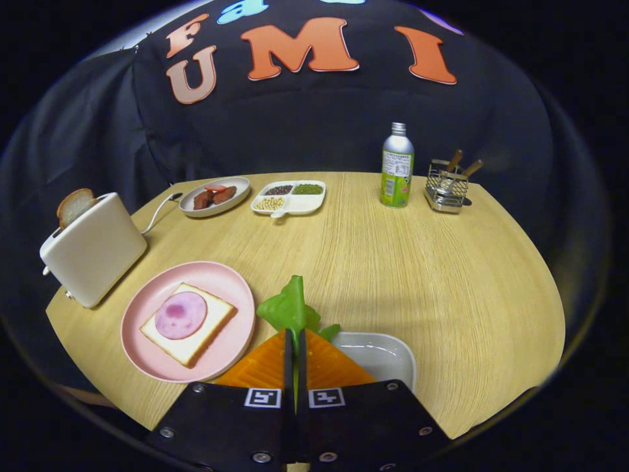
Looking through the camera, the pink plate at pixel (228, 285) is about 263 mm away.
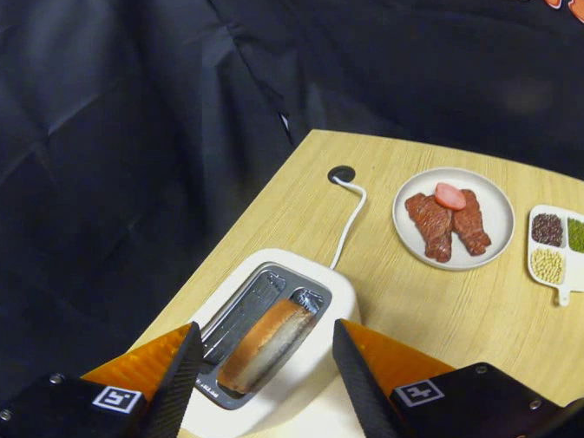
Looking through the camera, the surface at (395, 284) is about 379 mm away.
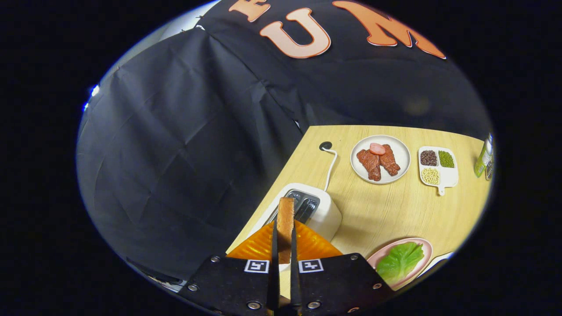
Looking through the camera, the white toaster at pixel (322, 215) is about 231 mm away.
